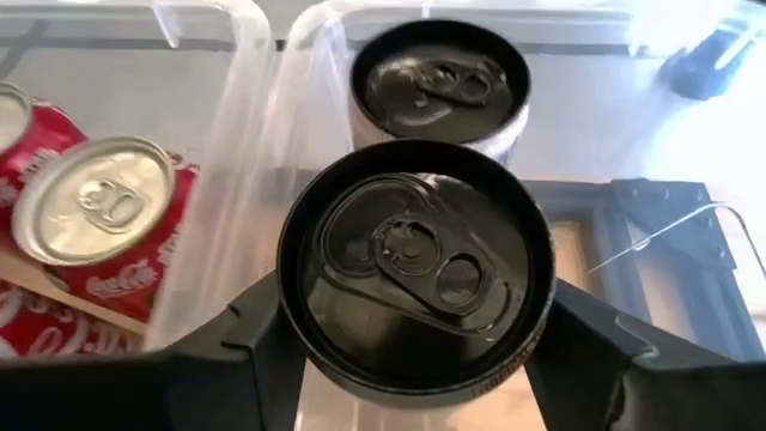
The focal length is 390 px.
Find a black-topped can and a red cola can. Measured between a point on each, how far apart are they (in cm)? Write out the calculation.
Black-topped can: pixel (415, 255), depth ≈ 8.3 cm
Red cola can: pixel (99, 207), depth ≈ 14.5 cm
Offset in the image plane ≈ 11.5 cm
Depth offset = 14.5 - 8.3 = 6.2 cm
Distance = √(offset in the image plane² + depth offset²) = √(11.5² + 6.2²) = 13.1 cm
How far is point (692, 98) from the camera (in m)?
0.326
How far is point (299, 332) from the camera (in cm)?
7.4
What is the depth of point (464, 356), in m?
0.076
